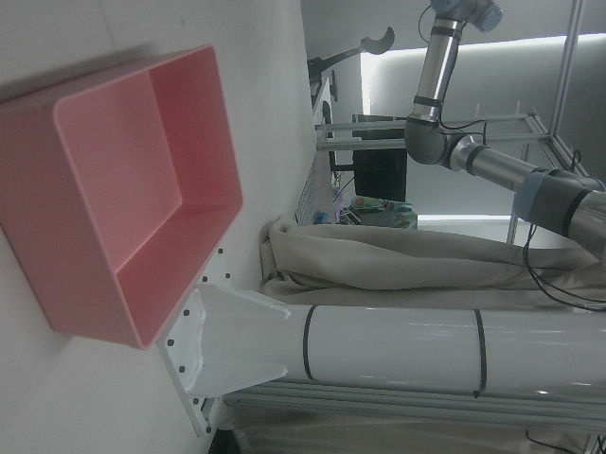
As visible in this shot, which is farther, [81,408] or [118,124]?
[118,124]

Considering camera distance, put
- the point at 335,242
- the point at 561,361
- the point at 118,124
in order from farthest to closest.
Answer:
the point at 335,242 → the point at 561,361 → the point at 118,124

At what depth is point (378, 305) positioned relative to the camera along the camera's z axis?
41.13 inches

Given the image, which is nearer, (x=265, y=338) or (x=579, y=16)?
(x=265, y=338)

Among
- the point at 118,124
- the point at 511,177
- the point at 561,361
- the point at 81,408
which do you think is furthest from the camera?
the point at 511,177

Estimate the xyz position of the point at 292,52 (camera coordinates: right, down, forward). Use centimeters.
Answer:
(-4.3, -56.7, 143.3)

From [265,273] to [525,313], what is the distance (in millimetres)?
614

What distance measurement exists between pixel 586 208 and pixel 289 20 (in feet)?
3.357

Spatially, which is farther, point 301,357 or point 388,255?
point 388,255

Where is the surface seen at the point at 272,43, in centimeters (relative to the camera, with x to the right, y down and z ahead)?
(-9.1, -50.5, 121.0)

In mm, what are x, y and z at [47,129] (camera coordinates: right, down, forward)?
(-184, -69, 313)

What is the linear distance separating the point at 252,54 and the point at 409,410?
0.845m

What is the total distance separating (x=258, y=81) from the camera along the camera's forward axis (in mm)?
1085

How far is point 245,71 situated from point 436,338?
70.9 cm

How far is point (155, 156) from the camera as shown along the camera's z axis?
623 millimetres

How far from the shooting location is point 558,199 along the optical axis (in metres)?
0.940

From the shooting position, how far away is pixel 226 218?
0.643 m

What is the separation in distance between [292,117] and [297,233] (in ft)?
1.542

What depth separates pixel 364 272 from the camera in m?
1.037

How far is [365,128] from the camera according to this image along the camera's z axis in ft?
6.666

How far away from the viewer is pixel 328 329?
2.261 ft

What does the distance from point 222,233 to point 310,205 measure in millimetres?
1122

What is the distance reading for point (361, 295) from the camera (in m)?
1.058
